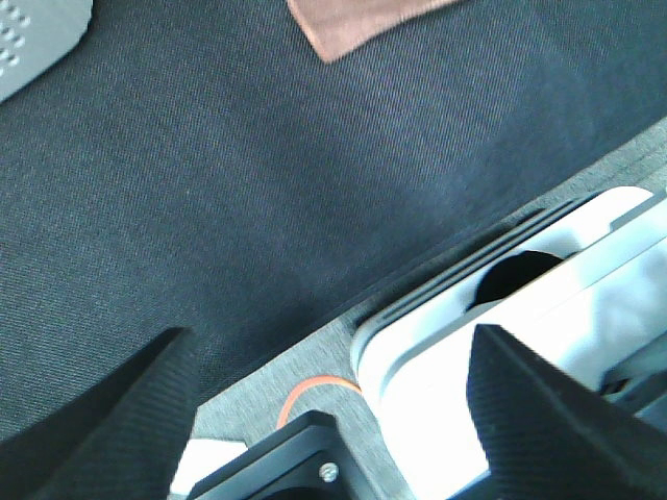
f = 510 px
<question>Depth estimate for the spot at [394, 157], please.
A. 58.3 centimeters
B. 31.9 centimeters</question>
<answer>B. 31.9 centimeters</answer>
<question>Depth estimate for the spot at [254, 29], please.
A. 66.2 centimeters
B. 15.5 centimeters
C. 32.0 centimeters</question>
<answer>C. 32.0 centimeters</answer>
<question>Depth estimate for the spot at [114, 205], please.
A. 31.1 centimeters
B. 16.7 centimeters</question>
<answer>A. 31.1 centimeters</answer>
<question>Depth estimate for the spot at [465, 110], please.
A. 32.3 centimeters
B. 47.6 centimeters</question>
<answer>A. 32.3 centimeters</answer>
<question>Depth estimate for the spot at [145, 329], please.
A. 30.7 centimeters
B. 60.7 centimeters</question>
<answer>A. 30.7 centimeters</answer>
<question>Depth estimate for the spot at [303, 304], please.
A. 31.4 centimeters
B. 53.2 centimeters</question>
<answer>A. 31.4 centimeters</answer>
